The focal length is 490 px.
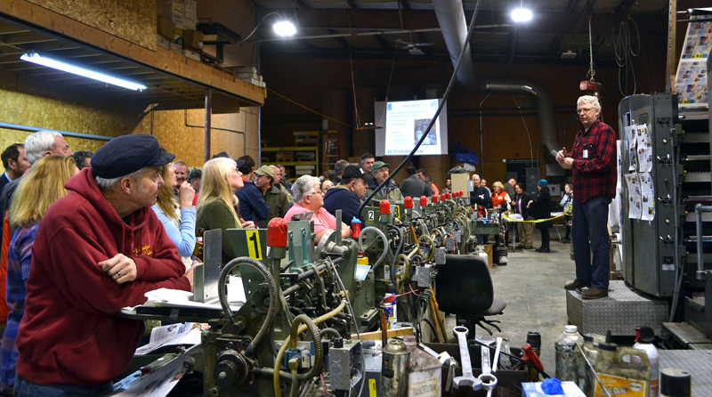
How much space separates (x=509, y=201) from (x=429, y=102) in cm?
305

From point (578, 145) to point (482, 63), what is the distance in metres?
10.6

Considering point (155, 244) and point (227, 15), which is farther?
point (227, 15)

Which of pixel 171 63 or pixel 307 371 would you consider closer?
pixel 307 371

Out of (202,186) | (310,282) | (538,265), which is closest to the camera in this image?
(310,282)

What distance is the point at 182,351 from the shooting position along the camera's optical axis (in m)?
1.77

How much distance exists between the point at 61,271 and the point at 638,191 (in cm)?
381

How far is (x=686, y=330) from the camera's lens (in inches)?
127

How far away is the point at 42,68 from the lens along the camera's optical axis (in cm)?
498

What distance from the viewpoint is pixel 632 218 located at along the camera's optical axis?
390cm

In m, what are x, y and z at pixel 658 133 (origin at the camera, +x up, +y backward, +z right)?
(0.46, -3.51, 2.16)

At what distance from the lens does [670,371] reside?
134cm

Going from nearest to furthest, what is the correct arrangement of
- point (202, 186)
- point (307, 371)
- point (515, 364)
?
point (307, 371), point (515, 364), point (202, 186)

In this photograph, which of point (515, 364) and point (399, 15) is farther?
point (399, 15)

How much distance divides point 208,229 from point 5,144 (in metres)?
3.35

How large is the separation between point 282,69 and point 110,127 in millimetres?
8272

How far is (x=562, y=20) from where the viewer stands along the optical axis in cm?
1002

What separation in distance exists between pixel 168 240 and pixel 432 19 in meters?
10.0

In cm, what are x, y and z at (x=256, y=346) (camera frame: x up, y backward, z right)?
(-39, -129, -26)

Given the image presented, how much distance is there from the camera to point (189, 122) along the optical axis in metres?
7.76

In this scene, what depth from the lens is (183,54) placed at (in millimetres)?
5613

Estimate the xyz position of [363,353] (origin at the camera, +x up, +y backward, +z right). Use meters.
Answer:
(-0.48, -1.53, 0.02)

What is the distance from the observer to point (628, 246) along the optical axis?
398cm
